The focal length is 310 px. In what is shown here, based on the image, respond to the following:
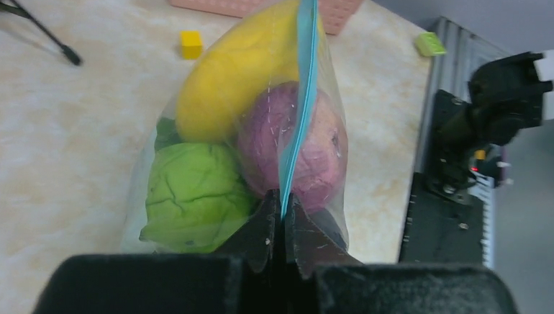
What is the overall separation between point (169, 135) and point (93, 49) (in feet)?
0.918

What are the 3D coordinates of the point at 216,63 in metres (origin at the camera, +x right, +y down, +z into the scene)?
(-0.035, -0.055, 0.182)

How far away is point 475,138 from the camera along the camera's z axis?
408mm

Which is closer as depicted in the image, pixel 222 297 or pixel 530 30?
pixel 222 297

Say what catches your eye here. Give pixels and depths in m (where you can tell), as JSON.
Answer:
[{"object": "food", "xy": [238, 74], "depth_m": 0.176}, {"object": "teal zipper", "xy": [299, 96], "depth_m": 0.154}, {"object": "zip-top bag", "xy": [328, 88]}]

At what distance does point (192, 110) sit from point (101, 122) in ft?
0.717

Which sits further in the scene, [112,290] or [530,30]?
[530,30]

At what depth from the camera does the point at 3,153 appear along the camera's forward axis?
0.994 ft

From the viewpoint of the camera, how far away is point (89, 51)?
0.377 metres

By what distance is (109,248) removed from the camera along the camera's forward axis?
0.293m

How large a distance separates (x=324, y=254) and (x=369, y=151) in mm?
376

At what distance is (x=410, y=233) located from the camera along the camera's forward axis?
392mm

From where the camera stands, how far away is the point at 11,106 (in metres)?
0.323

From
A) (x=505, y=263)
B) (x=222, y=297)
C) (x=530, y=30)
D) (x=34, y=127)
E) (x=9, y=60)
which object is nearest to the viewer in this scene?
(x=222, y=297)

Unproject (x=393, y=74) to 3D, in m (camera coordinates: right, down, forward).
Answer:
(0.197, -0.139, 0.522)

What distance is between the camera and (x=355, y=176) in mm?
409

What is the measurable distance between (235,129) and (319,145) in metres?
0.047

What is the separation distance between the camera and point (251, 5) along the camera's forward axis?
0.452 m
